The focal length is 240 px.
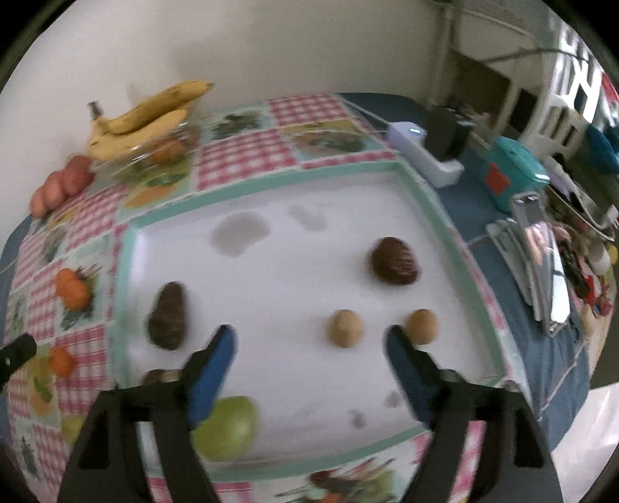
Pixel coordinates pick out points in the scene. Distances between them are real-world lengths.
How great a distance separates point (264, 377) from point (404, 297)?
0.410 feet

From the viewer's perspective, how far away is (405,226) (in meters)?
0.213

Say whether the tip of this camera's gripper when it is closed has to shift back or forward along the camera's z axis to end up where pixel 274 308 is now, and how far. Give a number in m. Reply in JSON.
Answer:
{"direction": "forward", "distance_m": 0.050}

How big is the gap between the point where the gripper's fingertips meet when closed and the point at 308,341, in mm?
42

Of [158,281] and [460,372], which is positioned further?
[158,281]

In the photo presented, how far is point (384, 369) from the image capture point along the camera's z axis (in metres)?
0.156

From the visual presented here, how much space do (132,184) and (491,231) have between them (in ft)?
1.591

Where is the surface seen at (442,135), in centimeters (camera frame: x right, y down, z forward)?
(15.4, -15.0, 21.2)

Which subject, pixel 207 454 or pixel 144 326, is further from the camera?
pixel 144 326

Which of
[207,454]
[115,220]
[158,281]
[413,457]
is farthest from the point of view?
[115,220]

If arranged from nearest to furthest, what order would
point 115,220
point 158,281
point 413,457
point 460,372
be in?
point 413,457 → point 460,372 → point 158,281 → point 115,220

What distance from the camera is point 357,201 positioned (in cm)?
22.8

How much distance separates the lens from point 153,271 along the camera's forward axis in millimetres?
194

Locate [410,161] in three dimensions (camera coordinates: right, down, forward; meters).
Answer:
(0.134, -0.138, 0.272)

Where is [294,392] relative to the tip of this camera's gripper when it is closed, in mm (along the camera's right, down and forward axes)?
(-11, 52, 21)

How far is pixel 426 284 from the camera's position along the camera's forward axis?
0.186m

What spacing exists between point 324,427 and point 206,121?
46.8 cm

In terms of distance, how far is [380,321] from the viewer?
17.3cm

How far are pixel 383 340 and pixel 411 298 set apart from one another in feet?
0.139

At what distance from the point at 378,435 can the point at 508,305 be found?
0.589ft

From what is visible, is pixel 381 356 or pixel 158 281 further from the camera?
pixel 158 281

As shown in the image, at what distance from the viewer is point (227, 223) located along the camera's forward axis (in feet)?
0.711

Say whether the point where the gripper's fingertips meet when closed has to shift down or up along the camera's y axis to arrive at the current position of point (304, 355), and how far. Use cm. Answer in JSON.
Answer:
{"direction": "down", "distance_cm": 2.8}

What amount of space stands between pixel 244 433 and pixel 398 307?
0.144 meters

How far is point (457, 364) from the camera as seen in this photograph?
0.503 feet

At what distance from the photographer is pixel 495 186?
0.766ft

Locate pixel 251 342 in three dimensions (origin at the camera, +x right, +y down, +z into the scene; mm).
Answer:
(-42, 57, 166)
